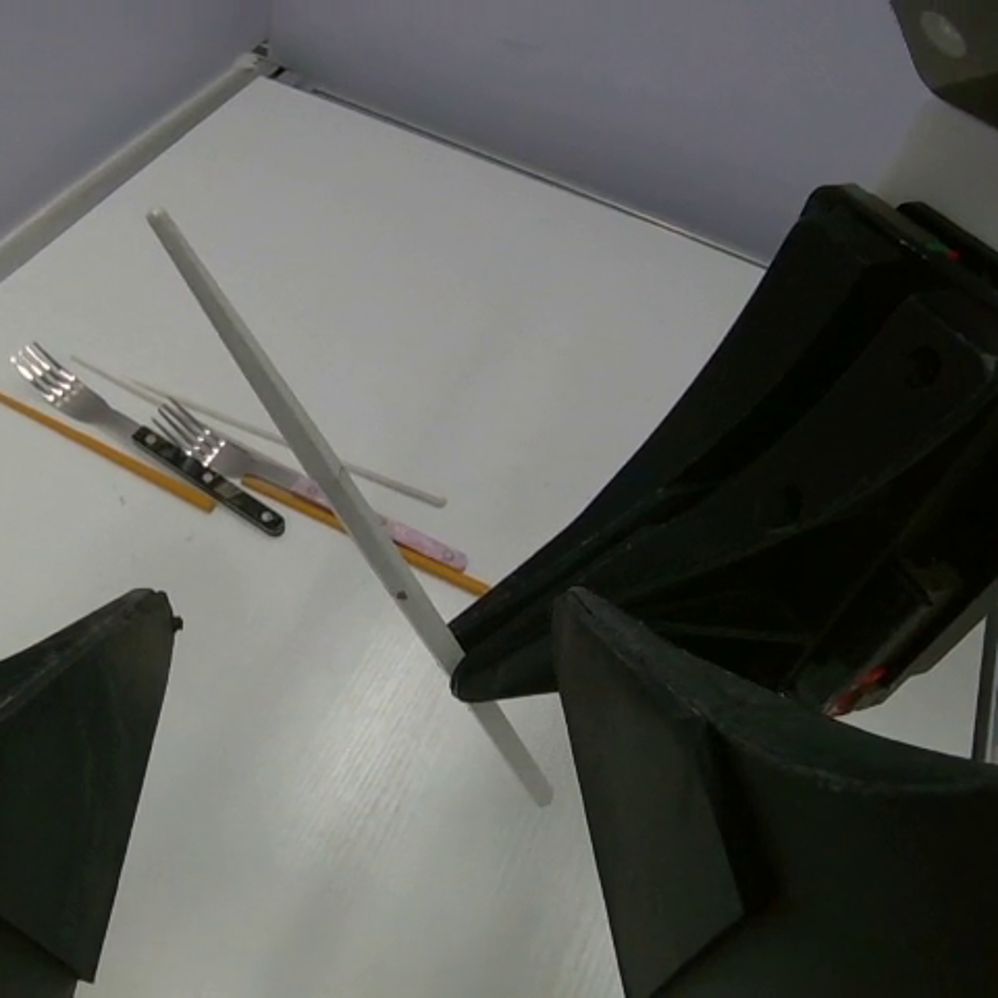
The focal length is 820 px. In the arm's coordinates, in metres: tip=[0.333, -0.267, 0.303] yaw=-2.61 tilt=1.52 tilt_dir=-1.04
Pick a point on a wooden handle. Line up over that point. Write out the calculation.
Wooden handle: at (156, 477)
Where the gripper would land: (337, 905)
Error right in the picture: about -0.121 m
Error up in the picture: about 0.240 m
Picture right, in the arm's axes = (cos(yaw), sin(yaw)) = (cos(-2.61), sin(-2.61)) = (-0.862, -0.507)
Picture up, in the arm's axes = (-sin(yaw), cos(yaw)) = (0.507, -0.862)
Move = error right * picture right + error up * picture up = -0.121 * (-0.862, -0.507) + 0.240 * (0.507, -0.862) = (0.226, -0.146) m
Target = tip + move = (0.333, -0.267) + (0.226, -0.146) = (0.559, -0.413) m
Length of the move = sqrt(0.226^2 + (-0.146)^2) = 0.269 m
Already lined up (within 0.02 m)? 0.269 >= 0.02, so no
